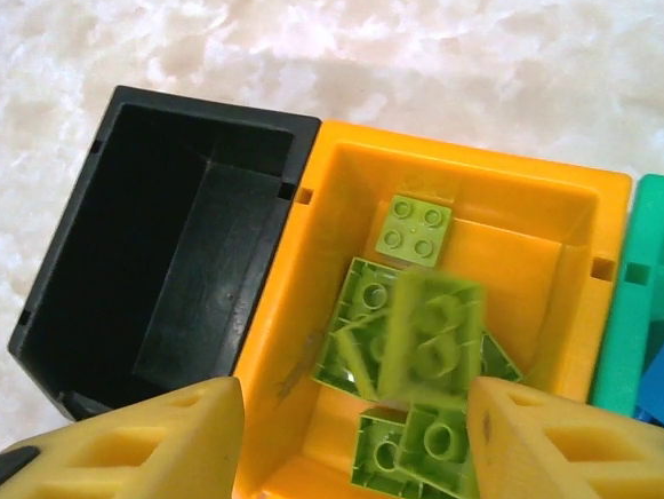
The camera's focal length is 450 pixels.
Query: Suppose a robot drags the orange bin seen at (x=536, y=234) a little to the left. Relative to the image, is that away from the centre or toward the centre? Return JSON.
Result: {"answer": "toward the centre"}
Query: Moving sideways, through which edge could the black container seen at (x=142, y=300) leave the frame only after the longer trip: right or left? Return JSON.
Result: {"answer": "right"}
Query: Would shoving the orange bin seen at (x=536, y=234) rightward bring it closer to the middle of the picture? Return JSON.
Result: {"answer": "no"}
